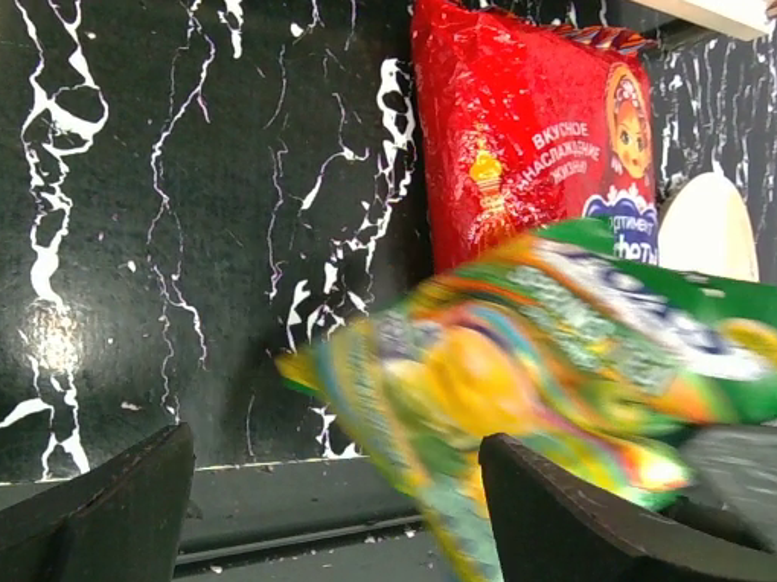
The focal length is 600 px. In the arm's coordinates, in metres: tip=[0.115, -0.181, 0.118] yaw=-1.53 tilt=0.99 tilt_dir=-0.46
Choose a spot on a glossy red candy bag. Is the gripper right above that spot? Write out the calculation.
Glossy red candy bag: at (533, 110)
Spot straight below the gripper: (174, 406)
Gap right in the picture: about 0.161 m
Gap up in the picture: about 0.143 m
Picture right, in the arm's axes = (cos(yaw), sin(yaw)) = (cos(-1.53), sin(-1.53)) = (0.041, -0.999)
Picture up, in the arm's axes = (-sin(yaw), cos(yaw)) = (0.999, 0.041)
Move = gap right * picture right + gap up * picture up = 0.161 * (0.041, -0.999) + 0.143 * (0.999, 0.041) = (0.149, -0.155) m
Goal = tip + move = (0.115, -0.181) + (0.149, -0.155) = (0.264, -0.336) m
Length of the move = sqrt(0.149^2 + (-0.155)^2) = 0.215 m
Lined up (within 0.02 m)? 0.215 >= 0.02, so no
